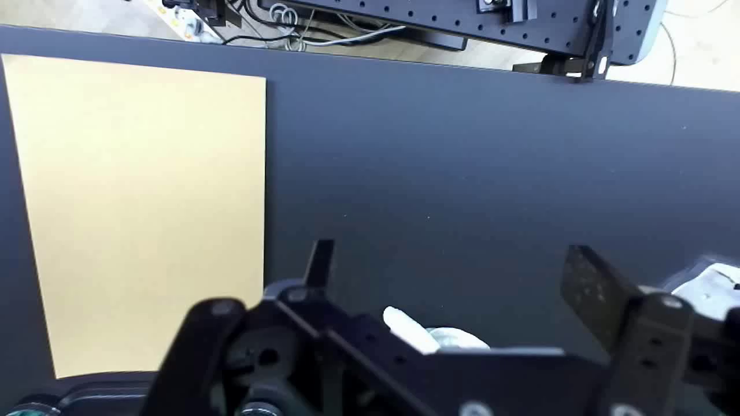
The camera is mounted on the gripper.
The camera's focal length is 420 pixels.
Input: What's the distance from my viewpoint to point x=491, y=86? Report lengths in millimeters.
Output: 566 mm
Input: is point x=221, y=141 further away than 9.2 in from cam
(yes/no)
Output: Yes
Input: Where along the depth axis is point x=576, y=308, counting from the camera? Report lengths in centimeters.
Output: 15.0 cm
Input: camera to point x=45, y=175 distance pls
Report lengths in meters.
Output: 0.545 m
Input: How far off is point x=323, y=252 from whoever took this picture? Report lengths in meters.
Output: 0.145 m
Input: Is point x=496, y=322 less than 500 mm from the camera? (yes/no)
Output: No
